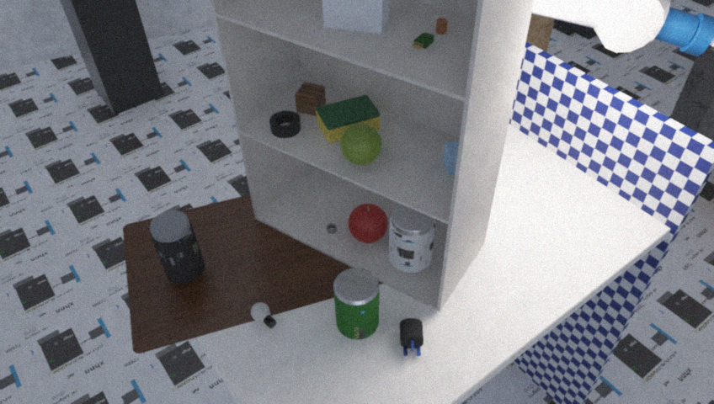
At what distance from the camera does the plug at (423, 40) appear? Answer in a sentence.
It's roughly 806 mm from the lens.
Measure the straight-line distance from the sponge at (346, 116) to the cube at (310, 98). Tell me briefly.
Close to 82 mm.
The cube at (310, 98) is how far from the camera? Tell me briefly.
Roughly 1050 mm.
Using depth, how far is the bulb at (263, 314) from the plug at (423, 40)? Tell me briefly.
527 mm
